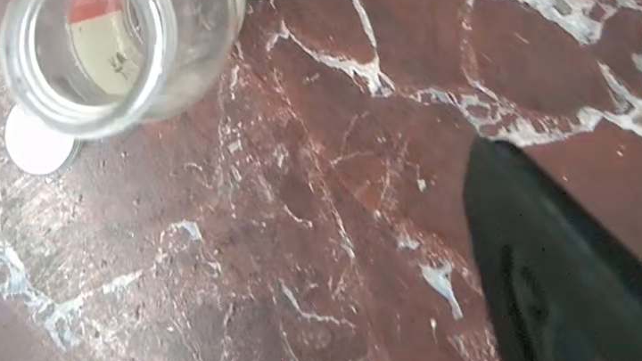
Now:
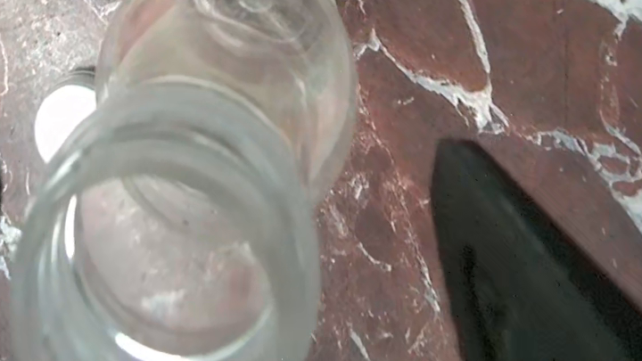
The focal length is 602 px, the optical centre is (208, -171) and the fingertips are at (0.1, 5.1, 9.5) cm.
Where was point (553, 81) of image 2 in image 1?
[424, 48]
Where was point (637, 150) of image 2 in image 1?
[494, 96]
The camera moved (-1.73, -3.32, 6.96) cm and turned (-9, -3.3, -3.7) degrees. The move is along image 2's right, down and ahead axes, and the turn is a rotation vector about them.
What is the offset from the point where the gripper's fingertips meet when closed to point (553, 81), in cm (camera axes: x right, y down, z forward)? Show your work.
Match in image 1: (424, 48)
Lens distortion: small
Corrected for the turn = (424, 48) rotated by (9, 3.3, 3.7) degrees = (442, -37)
Shift in y = -37 − 81 = -118 px
Pixels from centre = -37 − (-171) = 134 px
Depth = (focal length × move down − pixels from centre × move ahead) / shift = (602 × (-3.32) − 134 × 6.96) / (-118) = (-1998.64 − 932.64) / (-118) = -2931.28 / (-118) = 24.8 cm
Right of the camera ≈ 14.2 cm
Down from the camera ≈ 9.7 cm
Offset = (right, down, depth) − fingertips = (14.2, 9.7, 24.8) − (0.1, 5.1, 9.5) = (14.1, 4.6, 15.3) cm
Would the fingertips close on that exact spot? no
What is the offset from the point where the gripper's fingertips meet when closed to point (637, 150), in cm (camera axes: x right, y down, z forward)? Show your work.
Match in image 1: (494, 96)
Lens distortion: small
Corrected for the turn = (494, 96) rotated by (9, 3.3, 3.7) degrees = (505, 13)
Shift in y = 13 − 150 = -137 px
Pixels from centre = 13 − (-171) = 184 px
Depth = (focal length × move down − pixels from centre × move ahead) / shift = (602 × (-3.32) − 184 × 6.96) / (-137) = (-1998.64 − 1280.64) / (-137) = -3279.28 / (-137) = 23.9 cm
Right of the camera ≈ 17.1 cm
Down from the camera ≈ 11.9 cm
Offset = (right, down, depth) − fingertips = (17.1, 11.9, 23.9) − (0.1, 5.1, 9.5) = (17.0, 6.8, 14.4) cm
Would the fingertips close on that exact spot? no
